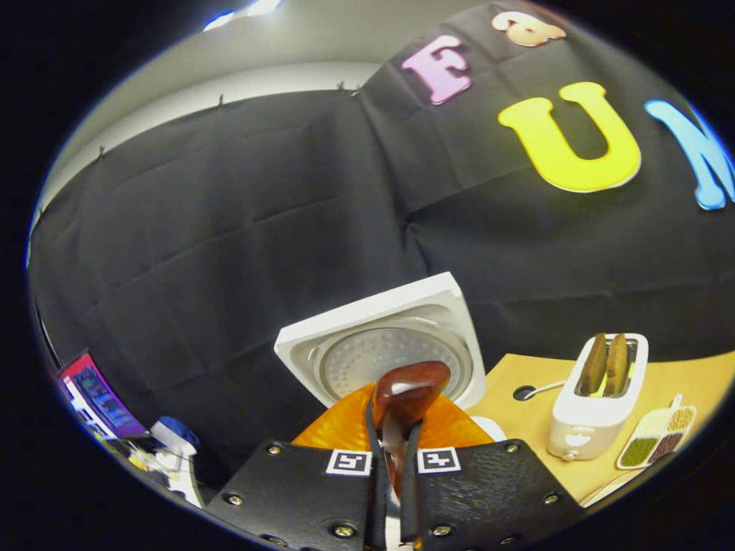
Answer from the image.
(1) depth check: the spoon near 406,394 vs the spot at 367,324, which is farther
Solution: the spot at 367,324
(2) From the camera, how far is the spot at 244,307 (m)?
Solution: around 0.70 m
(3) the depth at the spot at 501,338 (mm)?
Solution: around 619 mm
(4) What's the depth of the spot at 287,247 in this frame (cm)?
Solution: around 76 cm
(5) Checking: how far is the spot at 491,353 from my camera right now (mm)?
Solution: around 651 mm
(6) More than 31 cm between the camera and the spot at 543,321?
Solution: yep
